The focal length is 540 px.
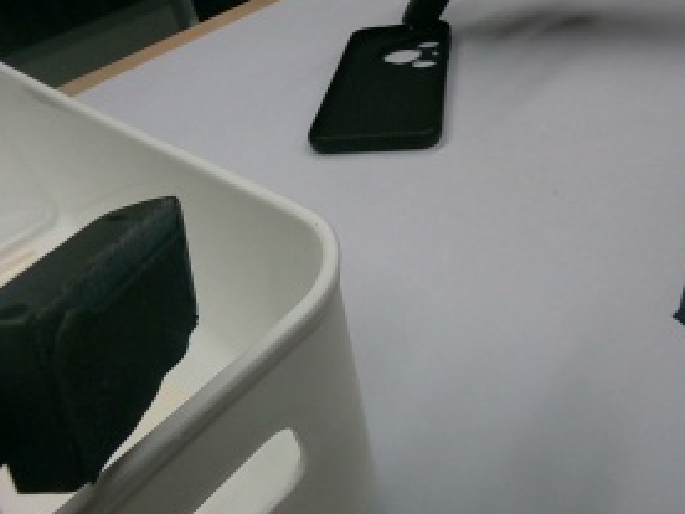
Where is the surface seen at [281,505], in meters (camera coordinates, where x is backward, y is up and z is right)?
(-0.117, -0.052, -0.012)

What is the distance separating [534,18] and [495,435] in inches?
14.52

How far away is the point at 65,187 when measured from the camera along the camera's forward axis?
25.0 centimetres

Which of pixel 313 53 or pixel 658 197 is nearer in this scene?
pixel 658 197

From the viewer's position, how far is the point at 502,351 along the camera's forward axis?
7.45 inches

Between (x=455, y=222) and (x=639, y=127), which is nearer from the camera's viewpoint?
(x=455, y=222)

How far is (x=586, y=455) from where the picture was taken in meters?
0.155

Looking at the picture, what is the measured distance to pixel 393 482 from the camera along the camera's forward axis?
163 millimetres

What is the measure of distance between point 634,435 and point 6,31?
2.112 m

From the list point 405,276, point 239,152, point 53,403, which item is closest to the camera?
point 53,403

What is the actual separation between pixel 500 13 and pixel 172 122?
279 millimetres

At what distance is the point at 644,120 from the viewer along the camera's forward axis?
28.1 centimetres

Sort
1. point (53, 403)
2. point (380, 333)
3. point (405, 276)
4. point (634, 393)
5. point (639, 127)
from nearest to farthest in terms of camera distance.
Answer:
1. point (53, 403)
2. point (634, 393)
3. point (380, 333)
4. point (405, 276)
5. point (639, 127)

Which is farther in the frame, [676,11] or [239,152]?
[676,11]

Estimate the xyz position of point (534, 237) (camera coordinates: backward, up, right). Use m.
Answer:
(-0.229, 0.009, 0.085)

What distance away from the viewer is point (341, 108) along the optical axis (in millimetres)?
349

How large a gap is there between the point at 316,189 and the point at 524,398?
15.9cm

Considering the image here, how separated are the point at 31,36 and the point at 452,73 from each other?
6.256 ft

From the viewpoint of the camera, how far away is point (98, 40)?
1704 mm

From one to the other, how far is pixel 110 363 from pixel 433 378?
0.134 meters

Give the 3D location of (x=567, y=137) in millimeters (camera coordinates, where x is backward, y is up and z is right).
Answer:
(-283, 65, 123)

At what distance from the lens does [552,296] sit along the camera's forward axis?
8.00 inches

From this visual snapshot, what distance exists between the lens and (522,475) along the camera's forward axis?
15.5cm
